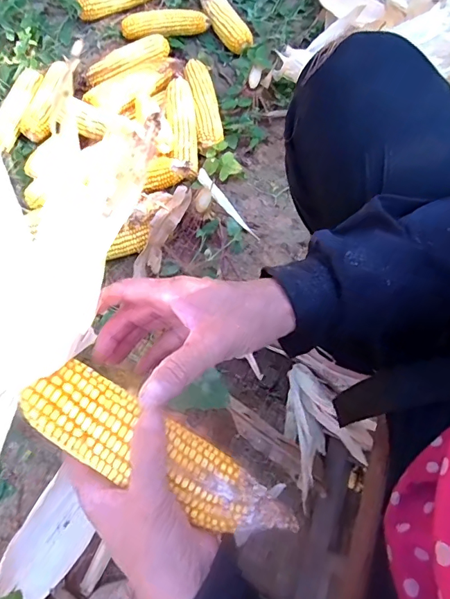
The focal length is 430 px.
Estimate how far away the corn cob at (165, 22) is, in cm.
91.3
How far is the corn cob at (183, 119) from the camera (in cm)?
76.9
